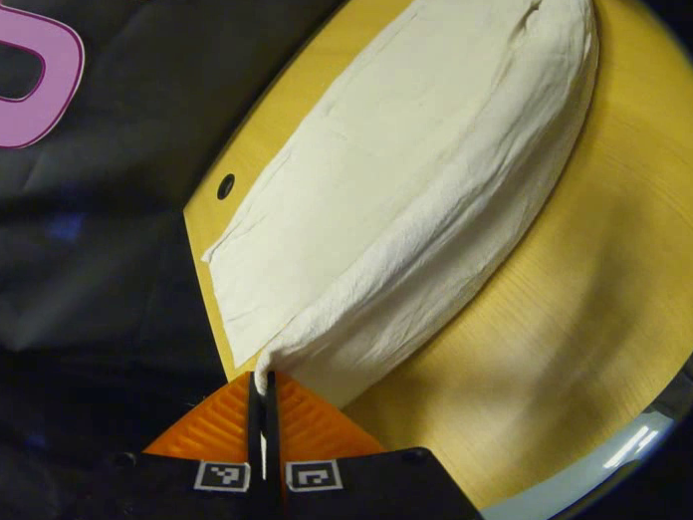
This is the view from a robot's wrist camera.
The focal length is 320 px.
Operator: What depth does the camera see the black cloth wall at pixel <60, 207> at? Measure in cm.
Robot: Roughly 38.2 centimeters
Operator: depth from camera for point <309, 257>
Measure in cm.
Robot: Roughly 33.5 centimeters
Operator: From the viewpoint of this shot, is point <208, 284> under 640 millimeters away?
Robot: Yes
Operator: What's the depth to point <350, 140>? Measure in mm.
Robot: Roughly 348 millimeters
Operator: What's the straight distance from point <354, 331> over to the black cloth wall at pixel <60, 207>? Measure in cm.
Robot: Roughly 56.4 centimeters
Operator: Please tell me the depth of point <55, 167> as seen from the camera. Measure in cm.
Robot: Roughly 33.7 centimeters
